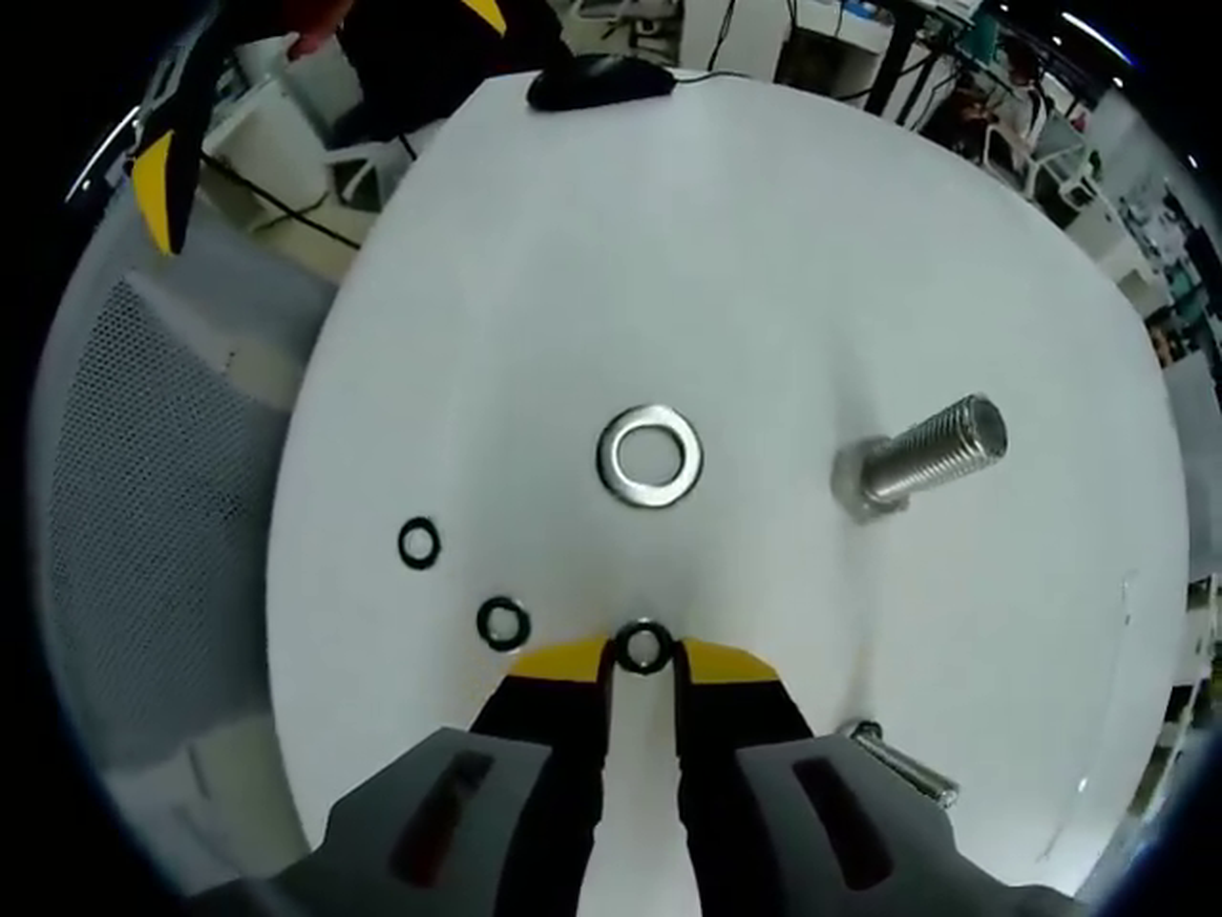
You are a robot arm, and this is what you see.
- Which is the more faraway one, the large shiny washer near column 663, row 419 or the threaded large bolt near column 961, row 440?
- the large shiny washer
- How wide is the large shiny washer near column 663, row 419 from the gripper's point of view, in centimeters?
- approx. 3.4 centimeters
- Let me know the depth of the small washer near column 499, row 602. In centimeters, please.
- approx. 12.3 centimeters
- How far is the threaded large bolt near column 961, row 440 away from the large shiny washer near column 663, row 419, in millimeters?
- approx. 94 millimeters
